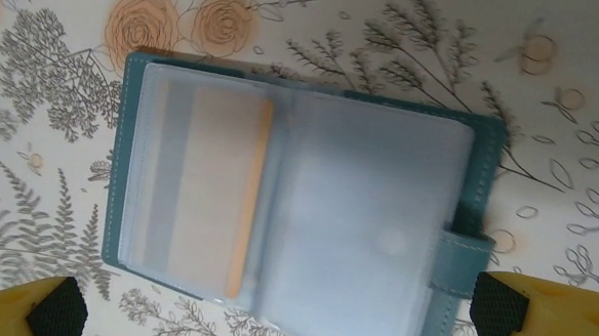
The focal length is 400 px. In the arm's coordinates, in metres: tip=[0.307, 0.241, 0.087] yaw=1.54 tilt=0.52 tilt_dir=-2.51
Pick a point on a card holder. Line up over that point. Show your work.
Card holder: pixel (353, 203)
Going straight down, the gripper lands at: (328, 231)
Offset right in the image ≈ 0.009 m
Offset up in the image ≈ 0.011 m
Image right, in the arm's axes = (cos(yaw), sin(yaw)) = (cos(1.54), sin(1.54)) = (0.031, 1.000)
Image up, in the arm's axes = (-sin(yaw), cos(yaw)) = (-1.000, 0.031)
Move = offset right × image right + offset up × image up = 0.009 × (0.031, 1.000) + 0.011 × (-1.000, 0.031) = (-0.011, 0.009) m
New position = tip + move = (0.307, 0.241) + (-0.011, 0.009) = (0.296, 0.250) m
Length of the move = √((-0.011)² + 0.009²) = 0.014 m
Lined up to begin with (within 0.02 m)? 0.014 < 0.02, so yes
